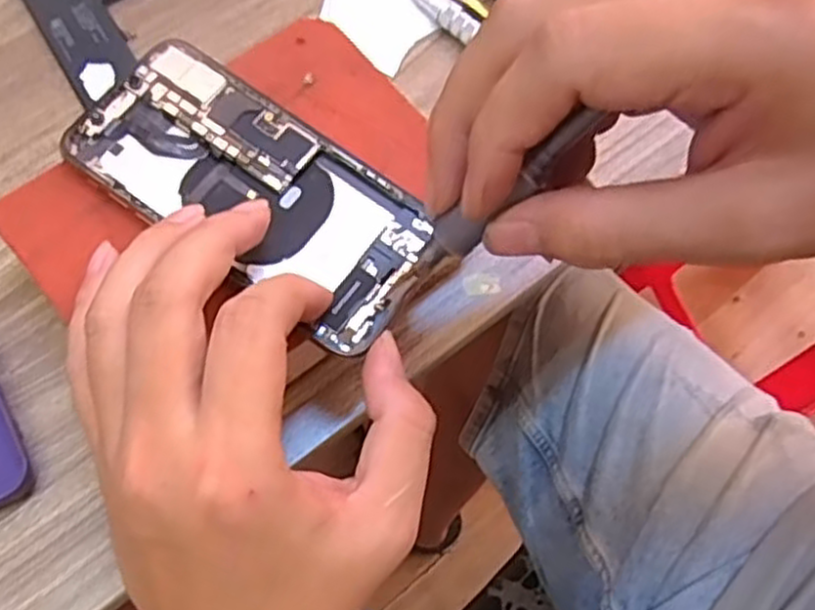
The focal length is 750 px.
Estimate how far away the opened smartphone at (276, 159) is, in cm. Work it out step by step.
Opposite edges: (98, 102), (395, 316)
Physical size parallel to the image plane ≈ 13.9 cm
Size in pixels = √((395 - 98)² + (316 - 102)²) = 366 px
Distance = focal length · physical size / size in pixels = 750 · 13.9 / 366 = 28.5 cm
